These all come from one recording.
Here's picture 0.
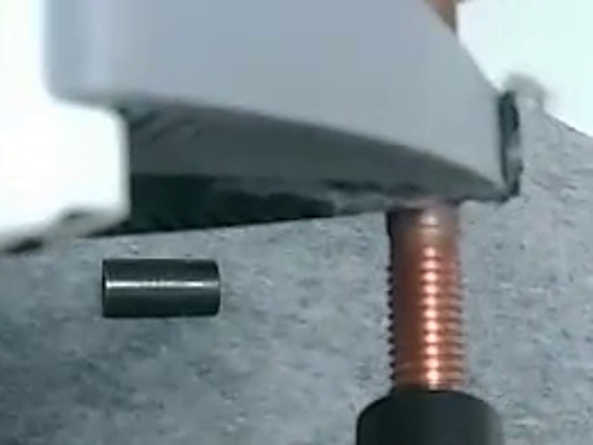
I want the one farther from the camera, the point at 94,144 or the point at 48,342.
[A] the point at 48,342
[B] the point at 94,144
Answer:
A
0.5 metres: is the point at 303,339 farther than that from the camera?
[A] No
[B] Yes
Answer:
A
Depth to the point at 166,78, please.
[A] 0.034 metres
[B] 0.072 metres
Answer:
B
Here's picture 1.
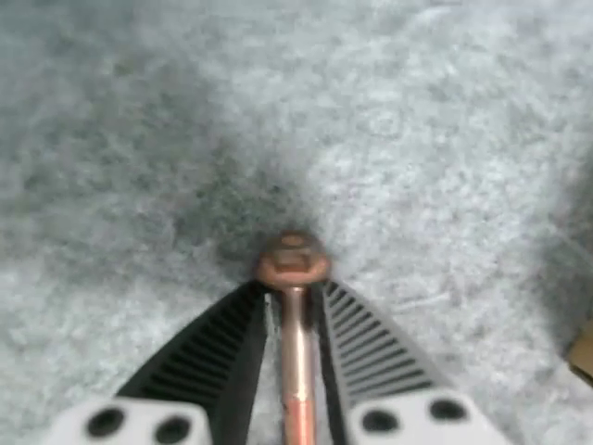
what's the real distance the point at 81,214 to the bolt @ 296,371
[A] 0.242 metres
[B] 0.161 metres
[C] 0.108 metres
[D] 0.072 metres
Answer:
D
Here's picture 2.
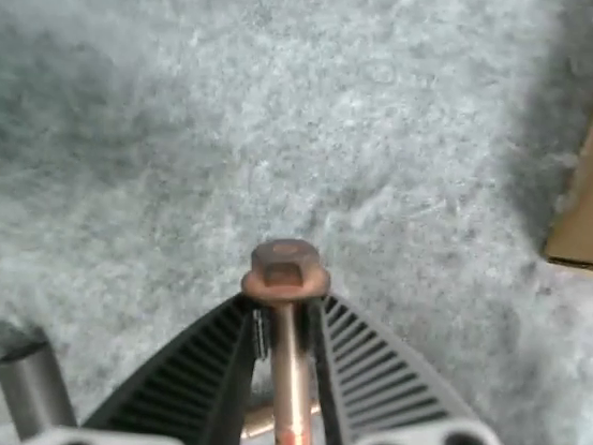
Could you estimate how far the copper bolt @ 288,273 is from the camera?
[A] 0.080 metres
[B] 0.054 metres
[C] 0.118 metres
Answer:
C
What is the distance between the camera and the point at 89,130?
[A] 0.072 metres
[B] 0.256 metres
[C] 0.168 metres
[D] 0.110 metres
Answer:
C
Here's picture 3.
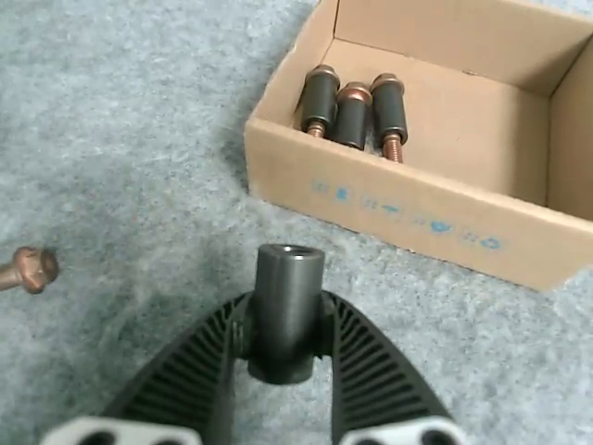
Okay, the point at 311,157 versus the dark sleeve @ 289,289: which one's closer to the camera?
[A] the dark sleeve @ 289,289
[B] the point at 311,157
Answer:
A
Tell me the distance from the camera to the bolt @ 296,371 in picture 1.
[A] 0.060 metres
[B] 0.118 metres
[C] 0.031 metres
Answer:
B
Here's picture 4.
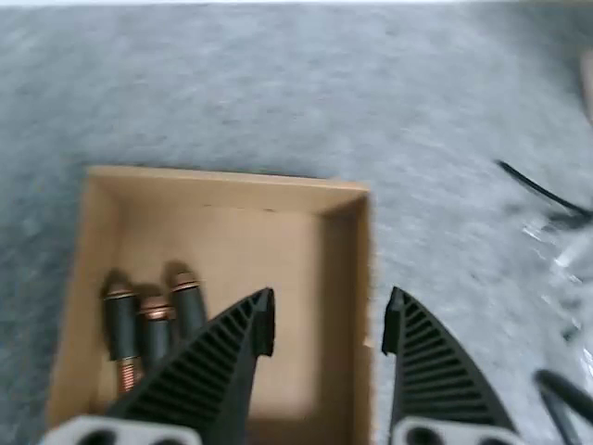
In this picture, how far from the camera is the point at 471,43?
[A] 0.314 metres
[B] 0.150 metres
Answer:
A
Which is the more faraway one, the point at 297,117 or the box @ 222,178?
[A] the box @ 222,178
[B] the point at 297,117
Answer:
B
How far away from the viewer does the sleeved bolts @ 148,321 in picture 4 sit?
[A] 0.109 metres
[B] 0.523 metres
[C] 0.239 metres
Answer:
C
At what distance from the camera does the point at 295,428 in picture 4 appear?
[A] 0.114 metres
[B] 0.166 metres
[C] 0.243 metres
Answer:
C
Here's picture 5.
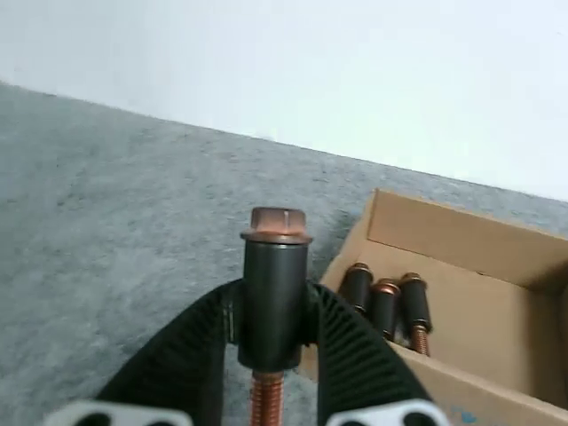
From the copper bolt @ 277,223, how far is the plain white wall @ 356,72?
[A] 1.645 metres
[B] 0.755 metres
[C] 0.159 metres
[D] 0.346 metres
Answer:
D
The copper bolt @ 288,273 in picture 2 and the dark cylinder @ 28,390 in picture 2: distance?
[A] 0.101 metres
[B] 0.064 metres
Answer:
A
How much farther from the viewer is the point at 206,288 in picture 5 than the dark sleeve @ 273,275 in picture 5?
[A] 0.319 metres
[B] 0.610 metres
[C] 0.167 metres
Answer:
C
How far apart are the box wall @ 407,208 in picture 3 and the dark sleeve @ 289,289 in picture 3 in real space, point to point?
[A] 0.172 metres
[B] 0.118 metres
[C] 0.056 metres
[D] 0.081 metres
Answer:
D
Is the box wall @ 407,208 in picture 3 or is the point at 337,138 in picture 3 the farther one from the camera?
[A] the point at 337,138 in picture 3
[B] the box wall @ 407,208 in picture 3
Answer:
A
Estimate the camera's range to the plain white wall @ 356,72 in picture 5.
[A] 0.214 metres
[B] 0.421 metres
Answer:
B
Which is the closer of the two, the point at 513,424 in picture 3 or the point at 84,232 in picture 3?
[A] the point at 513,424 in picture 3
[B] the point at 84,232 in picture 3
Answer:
A
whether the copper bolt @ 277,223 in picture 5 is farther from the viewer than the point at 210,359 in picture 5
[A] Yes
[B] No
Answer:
A
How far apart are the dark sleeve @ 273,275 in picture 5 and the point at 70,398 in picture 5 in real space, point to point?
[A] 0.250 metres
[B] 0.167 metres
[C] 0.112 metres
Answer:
B
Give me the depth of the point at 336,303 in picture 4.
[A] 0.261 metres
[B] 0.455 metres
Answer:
A
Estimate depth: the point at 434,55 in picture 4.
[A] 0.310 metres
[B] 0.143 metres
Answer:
A
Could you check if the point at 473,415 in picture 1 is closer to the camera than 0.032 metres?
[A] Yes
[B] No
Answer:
B
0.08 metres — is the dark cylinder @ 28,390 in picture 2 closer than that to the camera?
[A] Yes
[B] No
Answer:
B
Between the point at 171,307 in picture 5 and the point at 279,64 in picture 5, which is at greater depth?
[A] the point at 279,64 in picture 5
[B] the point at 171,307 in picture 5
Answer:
A
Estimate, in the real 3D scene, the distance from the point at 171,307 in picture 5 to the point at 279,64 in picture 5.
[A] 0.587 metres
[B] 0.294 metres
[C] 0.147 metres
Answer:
B
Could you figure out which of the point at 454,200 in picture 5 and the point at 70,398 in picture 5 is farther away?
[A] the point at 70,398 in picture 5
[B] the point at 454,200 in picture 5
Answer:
B
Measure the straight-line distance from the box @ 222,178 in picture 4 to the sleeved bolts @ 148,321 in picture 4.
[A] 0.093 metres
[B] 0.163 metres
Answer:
A
